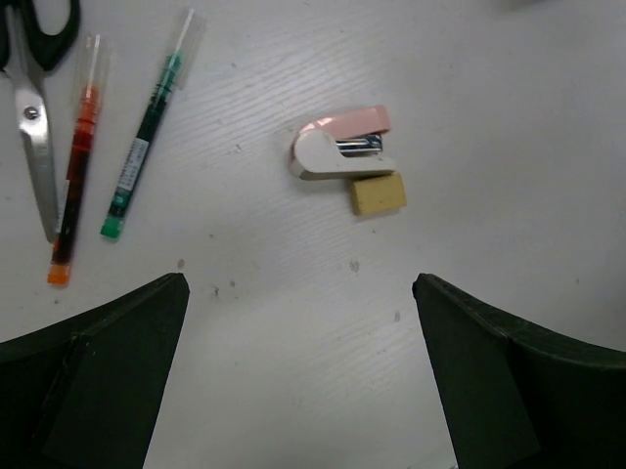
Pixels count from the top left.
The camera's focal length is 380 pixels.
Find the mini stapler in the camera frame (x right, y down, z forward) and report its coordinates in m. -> [0.013, -0.052, 0.222]
